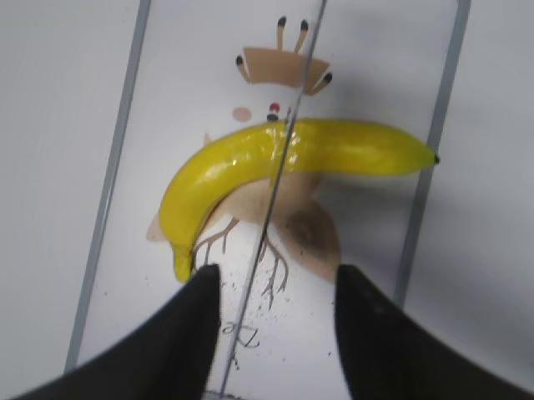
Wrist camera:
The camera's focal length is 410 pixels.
The gripper needs to line up with the blade seen at (264, 219); what side-to-side move does that take, in cm?
Left: 0.7 cm
Please estimate how far the banana seen at (351, 150) lies ahead of the gripper tips along its pointing axis.
[a] 14.0 cm
[b] 2.9 cm
[c] 1.3 cm
[d] 6.4 cm
[a]
left or right of the jaws: the banana seen at (351, 150)
[a] right
[b] left
[a]
How much reach is still needed along the approach axis to get level with the blade seen at (264, 219)?
[a] 6.1 cm
[b] 9.9 cm
[c] 15.9 cm
[d] 3.8 cm
[c]
